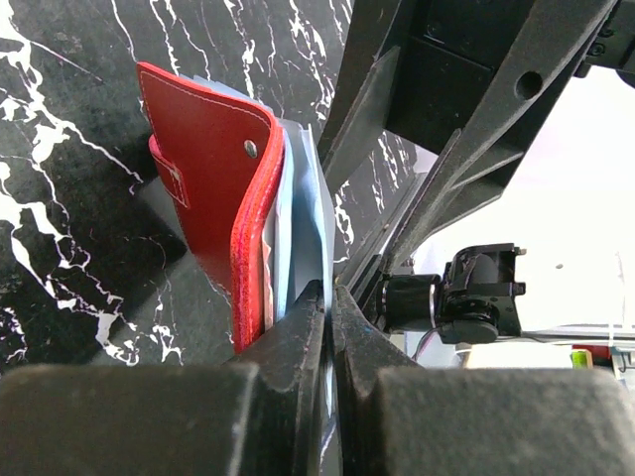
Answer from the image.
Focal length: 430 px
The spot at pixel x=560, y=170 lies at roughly 60.0 centimeters from the camera.
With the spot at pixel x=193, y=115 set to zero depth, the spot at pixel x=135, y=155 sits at 6.0 centimeters.
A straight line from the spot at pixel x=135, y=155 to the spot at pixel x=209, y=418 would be 21.4 centimeters long.
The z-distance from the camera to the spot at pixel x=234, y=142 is 15.1 centimeters.
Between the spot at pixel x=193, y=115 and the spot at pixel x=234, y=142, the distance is 2.3 centimeters.
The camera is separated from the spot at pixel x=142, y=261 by 22.0 centimeters.
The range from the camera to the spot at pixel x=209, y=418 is 3.2 centimeters.
